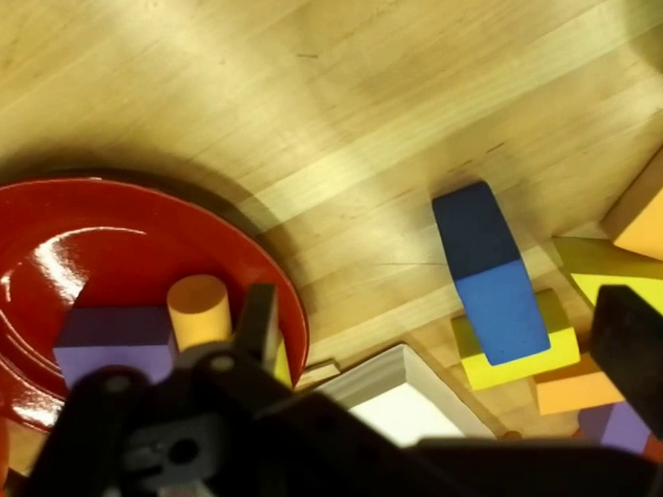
[request] is the plain blue rectangular block at (495, 292) thinner than 0.02 metres across
Answer in JSON.
[reply] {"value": false}
[request] How far is it from the plain blue rectangular block at (495, 292) over to the purple rectangular block at (110, 335), in m? Roughly is fine. Answer in JSON.
[reply] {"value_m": 0.24}
[request] What's the depth to the glossy red round plate at (57, 239), in m? Roughly is fine. Answer in JSON.
[reply] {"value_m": 0.36}
